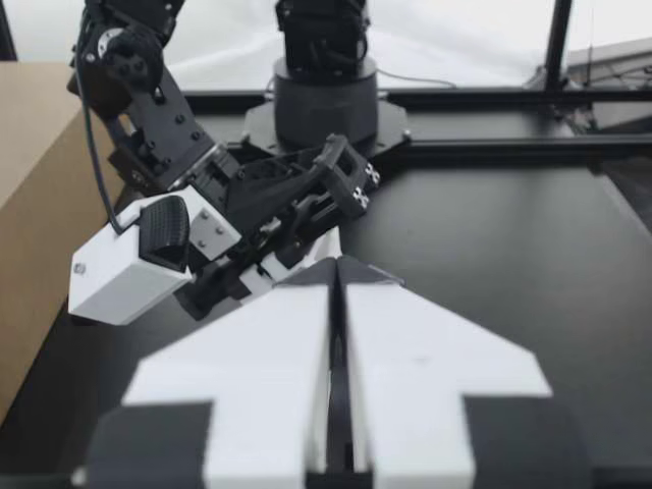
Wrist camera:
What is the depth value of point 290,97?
71.5 cm

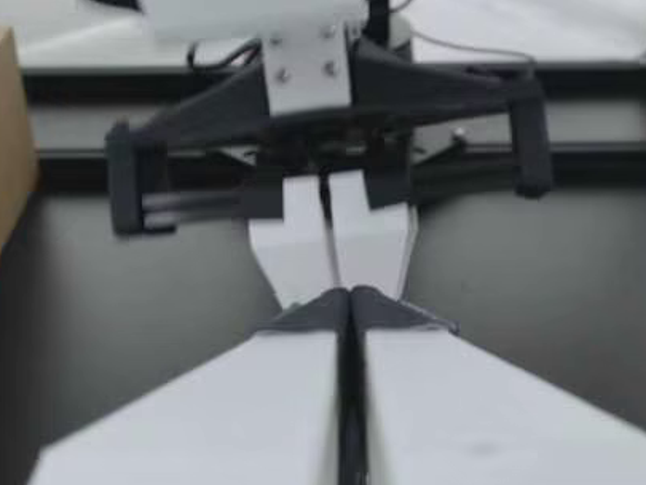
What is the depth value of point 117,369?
57.3 cm

